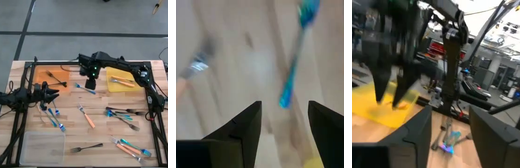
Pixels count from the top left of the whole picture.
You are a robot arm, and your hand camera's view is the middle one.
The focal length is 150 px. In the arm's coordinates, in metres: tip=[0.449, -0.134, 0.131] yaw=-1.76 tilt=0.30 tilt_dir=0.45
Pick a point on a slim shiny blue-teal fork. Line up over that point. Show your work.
Slim shiny blue-teal fork: at (288, 86)
Where the gripper would land: (296, 85)
Error right in the picture ~ -0.013 m
Error up in the picture ~ -0.001 m
Picture right, in the arm's axes = (cos(yaw), sin(yaw)) = (cos(-1.76), sin(-1.76)) = (-0.188, -0.982)
Picture up, in the arm's axes = (-sin(yaw), cos(yaw)) = (0.982, -0.188)
Move = error right * picture right + error up * picture up = -0.013 * (-0.188, -0.982) + (-0.001) * (0.982, -0.188) = (0.001, 0.013) m
Goal = tip + move = (0.449, -0.134) + (0.001, 0.013) = (0.450, -0.121) m
Distance to move = sqrt(0.001**2 + 0.013**2) = 0.013 m
Lined up before moving (within 0.02 m)? 0.013 < 0.02, so yes
